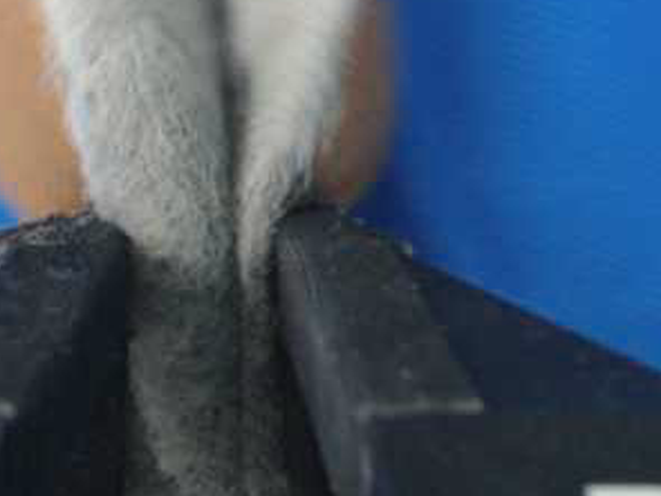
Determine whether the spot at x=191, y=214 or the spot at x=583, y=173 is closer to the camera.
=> Between the spot at x=191, y=214 and the spot at x=583, y=173, the one more in the foreground is the spot at x=191, y=214.
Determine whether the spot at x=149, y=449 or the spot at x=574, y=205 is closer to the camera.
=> Between the spot at x=149, y=449 and the spot at x=574, y=205, the one more in the foreground is the spot at x=149, y=449.
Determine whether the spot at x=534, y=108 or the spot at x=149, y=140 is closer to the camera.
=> Between the spot at x=534, y=108 and the spot at x=149, y=140, the one more in the foreground is the spot at x=149, y=140.
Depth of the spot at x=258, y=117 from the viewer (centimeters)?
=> In this image, the depth of the spot at x=258, y=117 is roughly 15.2 cm.
